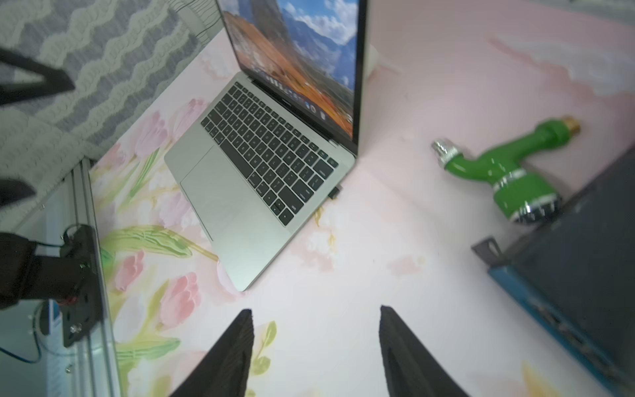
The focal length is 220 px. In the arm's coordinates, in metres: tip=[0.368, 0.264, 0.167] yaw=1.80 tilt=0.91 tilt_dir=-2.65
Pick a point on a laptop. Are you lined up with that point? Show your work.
Laptop: pixel (261, 159)
Where the gripper would land, going straight down: (362, 307)
Error right in the image ≈ -0.135 m
Error up in the image ≈ 0.184 m
Image right, in the arm's axes = (cos(yaw), sin(yaw)) = (cos(1.80), sin(1.80)) = (-0.227, 0.974)
Image up, in the arm's axes = (-sin(yaw), cos(yaw)) = (-0.974, -0.227)
Move = error right · image right + error up · image up = -0.135 · (-0.227, 0.974) + 0.184 · (-0.974, -0.227) = (-0.149, -0.173) m
New position = tip + move = (0.368, 0.264) + (-0.149, -0.173) = (0.219, 0.091) m
Distance to move = √((-0.149)² + (-0.173)²) = 0.228 m
Lined up (within 0.02 m)? 0.228 ≥ 0.02, so no
